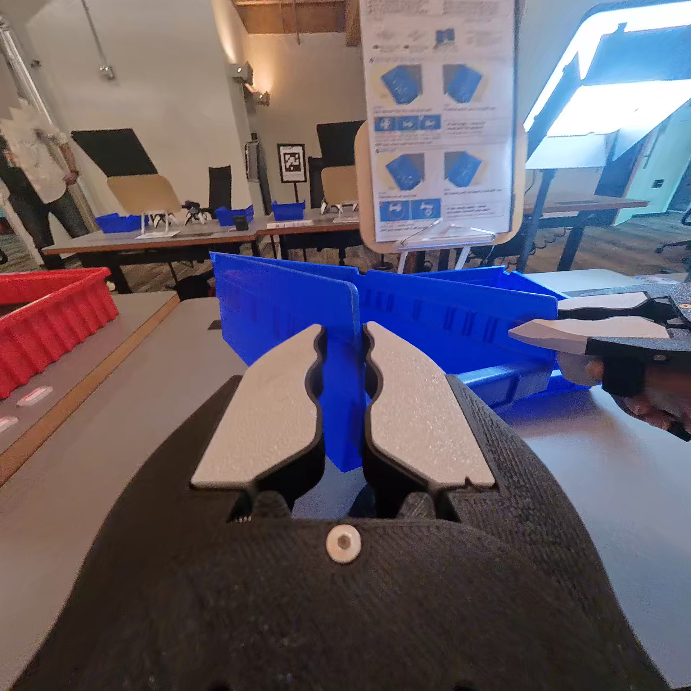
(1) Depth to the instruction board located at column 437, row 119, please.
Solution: 21.0 inches.
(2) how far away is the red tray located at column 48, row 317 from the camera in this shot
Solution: 19.4 inches.
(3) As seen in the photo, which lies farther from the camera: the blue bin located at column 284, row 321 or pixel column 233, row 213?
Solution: Pixel column 233, row 213.
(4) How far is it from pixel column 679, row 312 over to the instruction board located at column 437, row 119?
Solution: 20.5 inches.
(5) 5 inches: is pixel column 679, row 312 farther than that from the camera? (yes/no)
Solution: Yes.
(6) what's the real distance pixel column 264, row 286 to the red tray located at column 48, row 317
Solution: 20.8 inches.
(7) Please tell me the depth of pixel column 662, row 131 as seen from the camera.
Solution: 159.7 inches.
